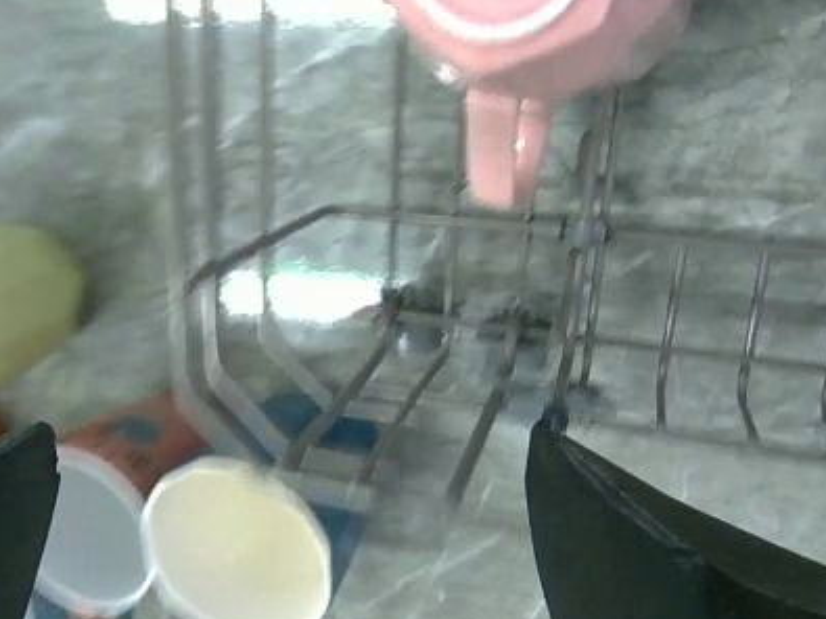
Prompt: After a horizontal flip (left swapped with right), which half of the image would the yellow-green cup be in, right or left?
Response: Right.

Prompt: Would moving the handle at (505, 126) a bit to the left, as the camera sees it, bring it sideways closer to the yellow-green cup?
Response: Yes.

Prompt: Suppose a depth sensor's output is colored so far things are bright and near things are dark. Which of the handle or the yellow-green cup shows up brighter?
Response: The yellow-green cup.

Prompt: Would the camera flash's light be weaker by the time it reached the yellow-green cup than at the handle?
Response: Yes.

